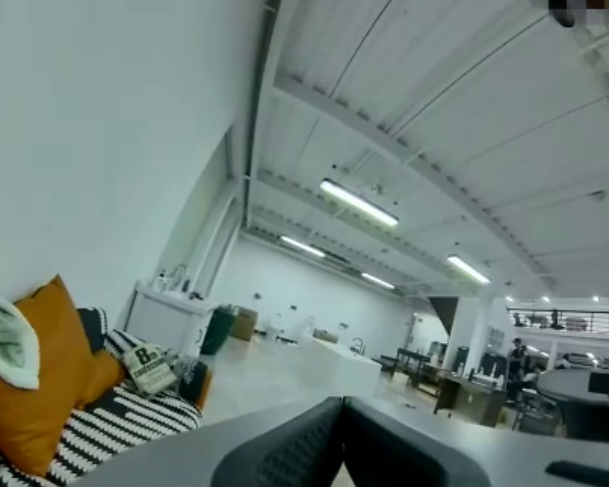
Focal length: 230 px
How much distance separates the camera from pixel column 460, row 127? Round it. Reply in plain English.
From where the picture was taken, pixel column 460, row 127 is about 172 cm away.
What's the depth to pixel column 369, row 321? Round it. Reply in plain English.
Pixel column 369, row 321 lies at roughly 533 cm from the camera.
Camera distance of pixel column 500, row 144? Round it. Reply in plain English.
The distance from the camera to pixel column 500, row 144 is 161 cm.
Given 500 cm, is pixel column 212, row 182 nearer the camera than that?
yes
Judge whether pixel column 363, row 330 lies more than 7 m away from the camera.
no
